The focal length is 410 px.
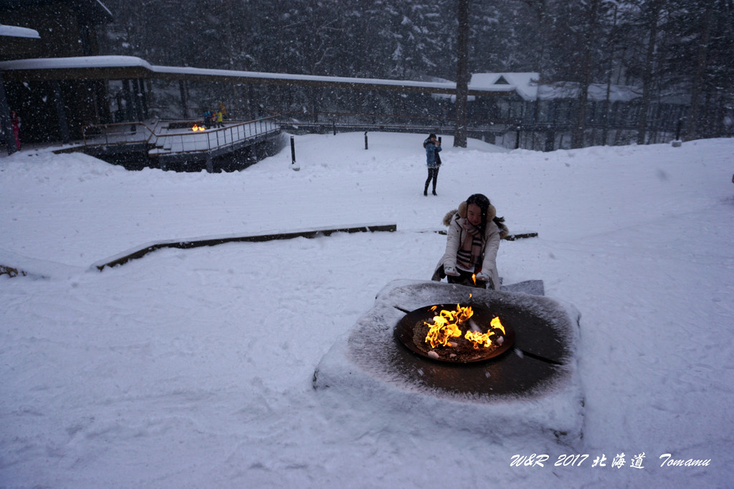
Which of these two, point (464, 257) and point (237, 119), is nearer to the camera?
point (464, 257)

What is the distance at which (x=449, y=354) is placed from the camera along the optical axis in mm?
4141

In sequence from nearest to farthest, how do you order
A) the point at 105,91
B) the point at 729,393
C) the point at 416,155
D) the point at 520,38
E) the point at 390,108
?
the point at 729,393 < the point at 416,155 < the point at 105,91 < the point at 390,108 < the point at 520,38

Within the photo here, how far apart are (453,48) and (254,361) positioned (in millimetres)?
55608

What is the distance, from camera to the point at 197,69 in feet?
85.1

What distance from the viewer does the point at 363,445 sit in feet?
11.1

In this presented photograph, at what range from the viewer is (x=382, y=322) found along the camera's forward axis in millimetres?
4797

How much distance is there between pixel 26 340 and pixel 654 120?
5206 cm

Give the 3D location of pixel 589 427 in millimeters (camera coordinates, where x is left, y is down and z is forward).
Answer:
(-1904, 1567, 3535)

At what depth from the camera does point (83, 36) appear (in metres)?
26.2

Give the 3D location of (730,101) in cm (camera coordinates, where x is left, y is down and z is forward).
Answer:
(-2929, -1154, 3334)

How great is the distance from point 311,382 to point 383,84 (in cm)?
2815

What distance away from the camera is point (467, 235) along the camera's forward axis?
5.46 metres

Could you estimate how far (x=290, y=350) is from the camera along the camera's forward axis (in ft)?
15.5

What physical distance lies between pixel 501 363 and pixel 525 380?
29 cm

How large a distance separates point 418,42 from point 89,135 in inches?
1412

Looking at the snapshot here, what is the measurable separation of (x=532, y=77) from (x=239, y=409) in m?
46.8

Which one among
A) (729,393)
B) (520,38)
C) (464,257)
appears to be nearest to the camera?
(729,393)

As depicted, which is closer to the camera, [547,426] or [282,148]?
[547,426]

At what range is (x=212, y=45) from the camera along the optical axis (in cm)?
4206

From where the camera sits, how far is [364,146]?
84.1 feet

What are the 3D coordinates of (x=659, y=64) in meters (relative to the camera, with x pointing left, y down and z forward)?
(-23.65, -14.56, 33.38)
